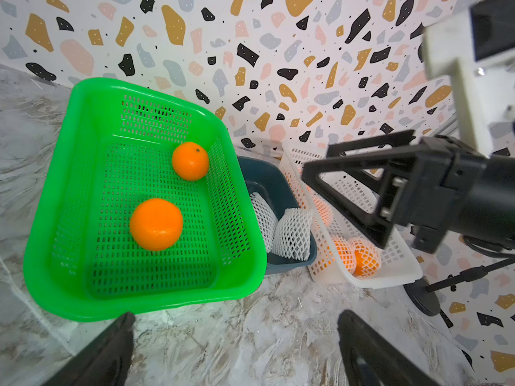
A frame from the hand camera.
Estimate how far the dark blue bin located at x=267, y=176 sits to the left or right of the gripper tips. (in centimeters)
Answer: right by 7.8
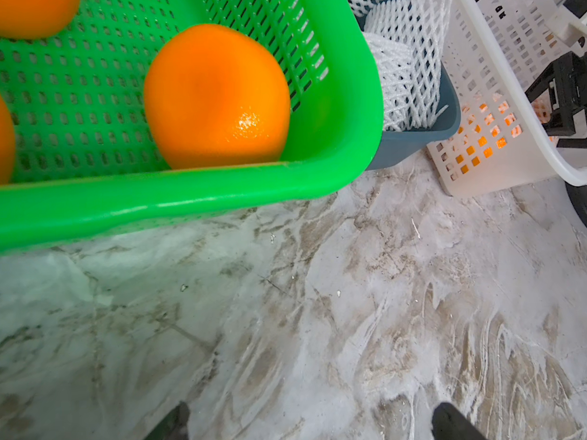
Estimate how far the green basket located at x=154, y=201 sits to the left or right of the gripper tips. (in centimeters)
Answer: left by 4.1
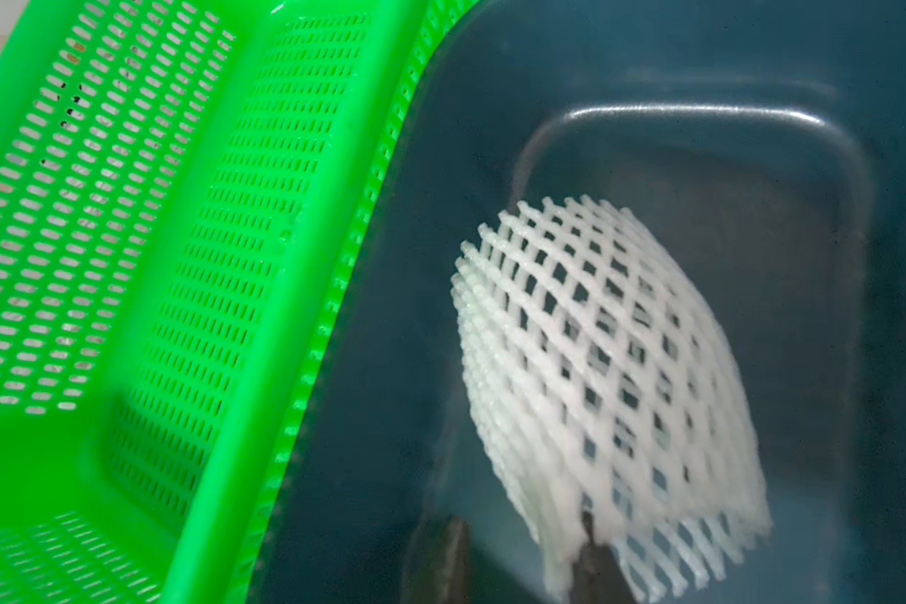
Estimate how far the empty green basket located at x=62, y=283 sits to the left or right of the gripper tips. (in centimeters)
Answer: left by 25.6
